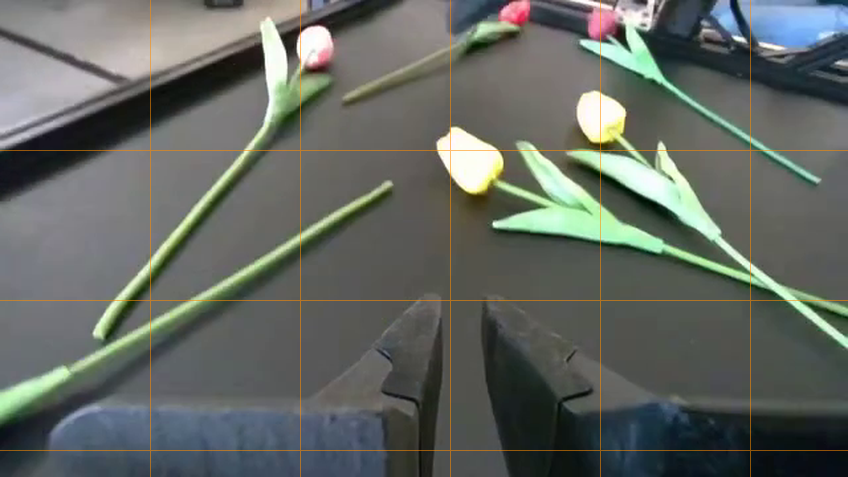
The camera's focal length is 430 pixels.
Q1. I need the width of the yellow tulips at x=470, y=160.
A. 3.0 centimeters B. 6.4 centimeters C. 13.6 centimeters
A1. A

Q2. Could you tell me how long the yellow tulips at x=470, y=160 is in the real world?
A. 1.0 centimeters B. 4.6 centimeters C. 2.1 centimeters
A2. B

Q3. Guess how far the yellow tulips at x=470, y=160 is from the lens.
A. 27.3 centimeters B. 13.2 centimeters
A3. A

